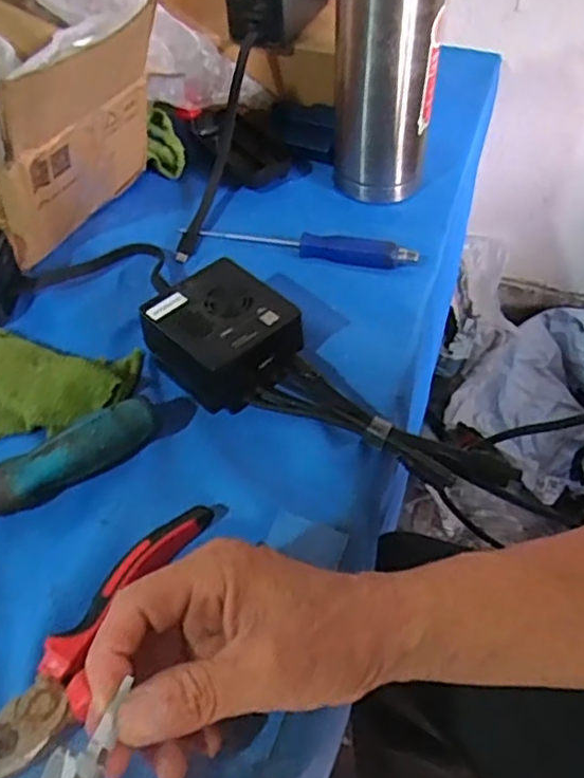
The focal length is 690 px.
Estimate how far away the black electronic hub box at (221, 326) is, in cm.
44.5
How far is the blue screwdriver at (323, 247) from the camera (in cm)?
53.6
